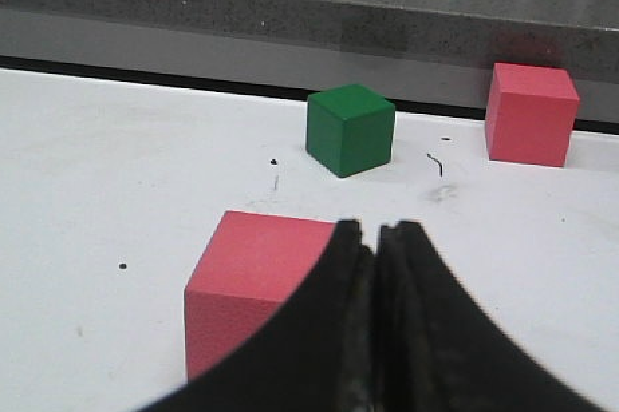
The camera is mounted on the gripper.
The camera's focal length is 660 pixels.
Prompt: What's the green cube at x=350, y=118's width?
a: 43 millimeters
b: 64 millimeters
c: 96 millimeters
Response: b

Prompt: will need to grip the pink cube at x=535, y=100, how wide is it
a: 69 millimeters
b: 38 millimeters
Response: a

